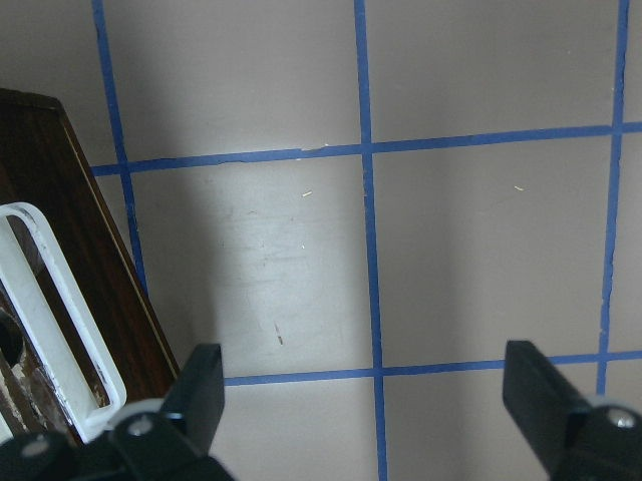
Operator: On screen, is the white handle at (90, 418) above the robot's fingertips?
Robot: No.
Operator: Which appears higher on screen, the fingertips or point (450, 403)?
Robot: The fingertips are higher in the image.
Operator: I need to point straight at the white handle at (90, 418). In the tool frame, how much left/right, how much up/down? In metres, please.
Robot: Move 0.18 m to the left and 0.12 m down.
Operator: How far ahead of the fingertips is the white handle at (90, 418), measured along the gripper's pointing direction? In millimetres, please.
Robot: The white handle at (90, 418) is 147 mm ahead.
